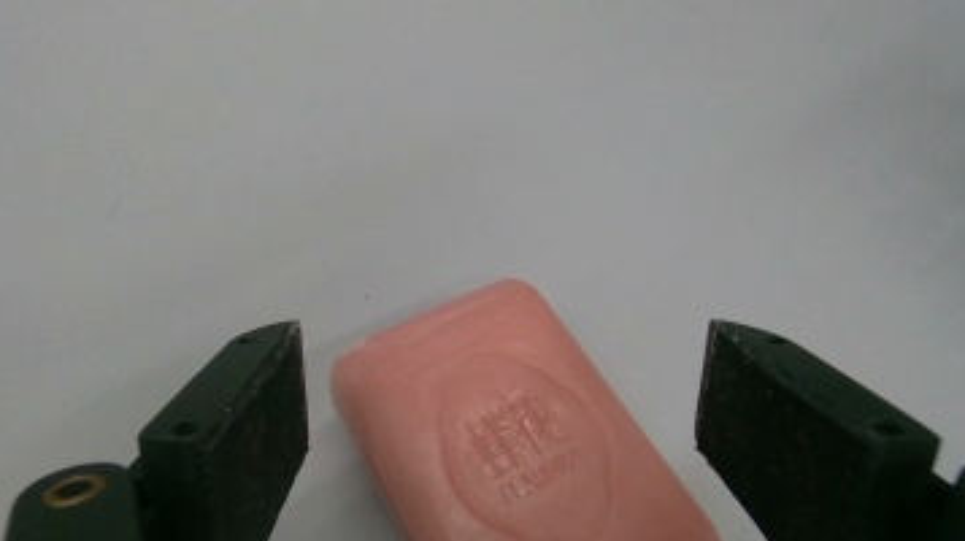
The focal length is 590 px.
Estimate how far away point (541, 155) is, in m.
0.198
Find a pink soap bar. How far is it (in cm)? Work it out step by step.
Position in the image: (558, 528)
Edges: (408, 538), (634, 421)
Size in the image = √((634 − 408)² + (538 − 421)²) = 254 px
Actual size ≈ 5.0 cm
Distance from the camera = focal length × actual size ÷ size in the image = 590 × 5.0 ÷ 254 = 11.6 cm
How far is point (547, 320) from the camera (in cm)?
13.1
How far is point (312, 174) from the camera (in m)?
0.186
